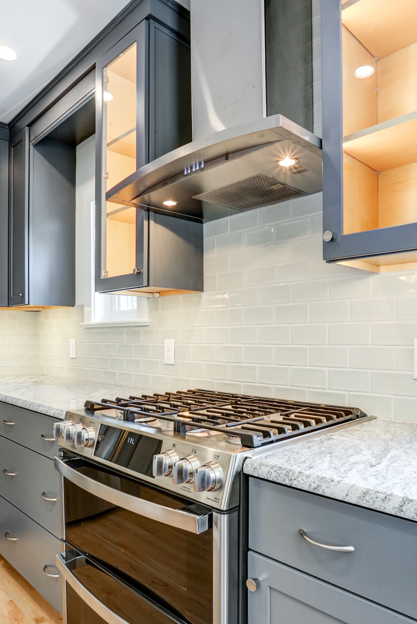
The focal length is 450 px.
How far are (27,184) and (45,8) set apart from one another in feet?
3.49

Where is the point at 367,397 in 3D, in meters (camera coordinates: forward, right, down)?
(1.44, 0.52, 0.28)

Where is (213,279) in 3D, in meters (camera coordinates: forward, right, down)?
(2.00, 0.02, -0.14)

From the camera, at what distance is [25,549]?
2.01 metres

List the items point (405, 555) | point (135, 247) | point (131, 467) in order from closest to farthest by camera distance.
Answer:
point (405, 555) < point (131, 467) < point (135, 247)

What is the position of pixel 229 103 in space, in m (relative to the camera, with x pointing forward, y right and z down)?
(1.56, 0.07, -0.69)

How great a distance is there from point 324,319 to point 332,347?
10cm

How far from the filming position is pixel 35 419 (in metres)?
1.91

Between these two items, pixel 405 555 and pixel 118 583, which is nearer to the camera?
pixel 405 555

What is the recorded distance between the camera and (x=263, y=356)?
69.8 inches

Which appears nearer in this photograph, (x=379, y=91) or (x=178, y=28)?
(x=379, y=91)

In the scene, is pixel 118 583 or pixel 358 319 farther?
pixel 358 319

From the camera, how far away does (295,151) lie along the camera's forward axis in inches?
52.1

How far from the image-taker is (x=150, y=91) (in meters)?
1.85

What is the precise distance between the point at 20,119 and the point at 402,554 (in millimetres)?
3125

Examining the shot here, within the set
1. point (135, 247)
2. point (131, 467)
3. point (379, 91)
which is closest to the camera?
point (131, 467)

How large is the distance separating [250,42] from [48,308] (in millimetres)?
2367

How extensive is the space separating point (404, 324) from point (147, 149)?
46.4 inches

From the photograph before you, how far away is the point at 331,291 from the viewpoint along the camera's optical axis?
1554 millimetres

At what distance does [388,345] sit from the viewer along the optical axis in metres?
1.39

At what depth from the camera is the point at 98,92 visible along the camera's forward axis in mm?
2147

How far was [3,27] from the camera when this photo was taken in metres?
2.09

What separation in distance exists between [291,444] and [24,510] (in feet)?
5.08
